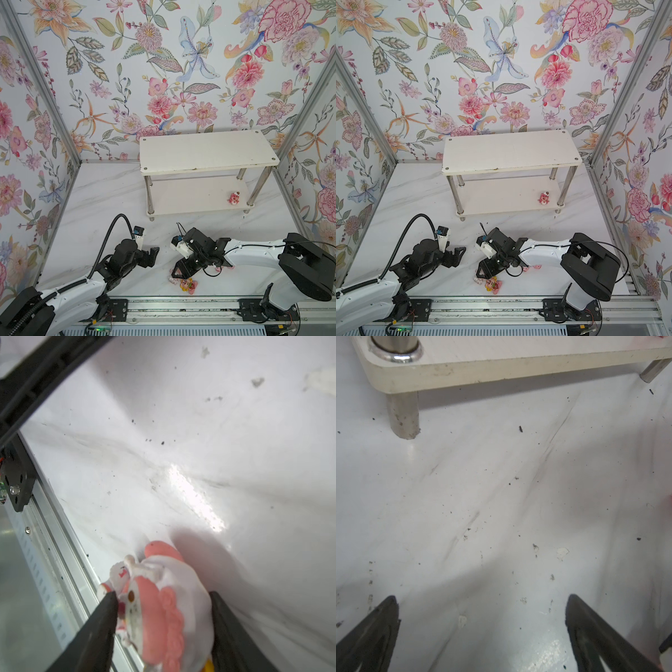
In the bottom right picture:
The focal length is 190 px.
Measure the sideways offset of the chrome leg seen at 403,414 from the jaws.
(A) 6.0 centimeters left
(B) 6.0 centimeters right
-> (A) 6.0 centimeters left
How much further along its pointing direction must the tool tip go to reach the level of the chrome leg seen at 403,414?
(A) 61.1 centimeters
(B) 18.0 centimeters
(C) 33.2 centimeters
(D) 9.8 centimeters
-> (D) 9.8 centimeters
